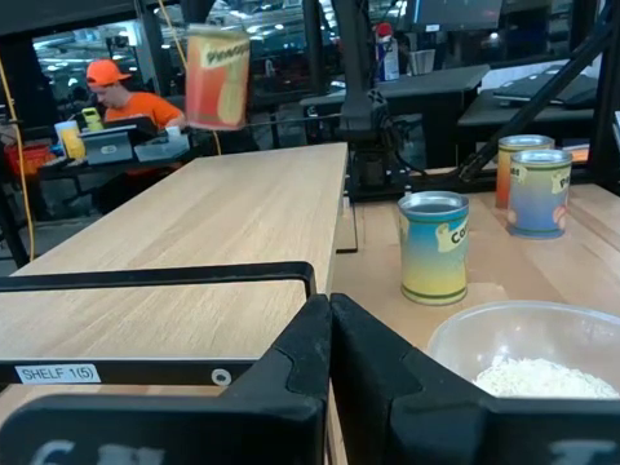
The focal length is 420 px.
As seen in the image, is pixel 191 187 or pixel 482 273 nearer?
pixel 191 187

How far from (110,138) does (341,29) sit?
165.2 cm

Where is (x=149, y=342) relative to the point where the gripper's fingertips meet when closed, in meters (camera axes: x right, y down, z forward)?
(-0.067, 0.023, 0.050)

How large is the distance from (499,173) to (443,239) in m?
0.331

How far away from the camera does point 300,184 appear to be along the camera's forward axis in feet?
1.180

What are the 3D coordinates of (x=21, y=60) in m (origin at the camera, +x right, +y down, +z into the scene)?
(-2.276, -1.360, 3.149)

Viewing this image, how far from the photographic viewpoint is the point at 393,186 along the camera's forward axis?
0.751 m

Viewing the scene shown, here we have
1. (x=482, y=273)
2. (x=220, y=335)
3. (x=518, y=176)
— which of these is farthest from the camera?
(x=518, y=176)

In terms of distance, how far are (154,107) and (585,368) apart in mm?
2231

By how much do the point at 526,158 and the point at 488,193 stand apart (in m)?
0.204

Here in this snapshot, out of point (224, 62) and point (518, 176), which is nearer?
point (224, 62)

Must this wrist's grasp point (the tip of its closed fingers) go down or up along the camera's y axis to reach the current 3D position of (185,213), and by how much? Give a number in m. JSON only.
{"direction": "up", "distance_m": 0.035}

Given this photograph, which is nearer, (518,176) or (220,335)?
(220,335)

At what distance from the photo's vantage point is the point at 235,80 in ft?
1.440

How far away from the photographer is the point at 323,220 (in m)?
0.272

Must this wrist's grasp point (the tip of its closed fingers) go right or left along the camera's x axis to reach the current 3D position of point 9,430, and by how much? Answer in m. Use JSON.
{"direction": "left", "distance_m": 0.030}

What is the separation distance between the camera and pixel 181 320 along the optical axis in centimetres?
17.2

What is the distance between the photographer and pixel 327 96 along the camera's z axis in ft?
3.832

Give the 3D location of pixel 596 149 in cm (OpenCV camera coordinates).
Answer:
(45.6, -13.3, 69.0)

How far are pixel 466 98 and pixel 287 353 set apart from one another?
119.1 centimetres

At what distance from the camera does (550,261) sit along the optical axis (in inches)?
19.22

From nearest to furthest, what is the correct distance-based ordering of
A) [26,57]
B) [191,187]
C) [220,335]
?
[220,335] < [191,187] < [26,57]

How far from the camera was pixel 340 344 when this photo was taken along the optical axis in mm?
85

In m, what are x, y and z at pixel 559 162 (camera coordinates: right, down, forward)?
(0.294, -0.083, 0.509)

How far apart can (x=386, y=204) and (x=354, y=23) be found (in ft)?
0.958

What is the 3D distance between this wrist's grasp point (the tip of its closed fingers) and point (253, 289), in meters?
0.084

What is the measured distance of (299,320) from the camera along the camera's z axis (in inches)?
3.42
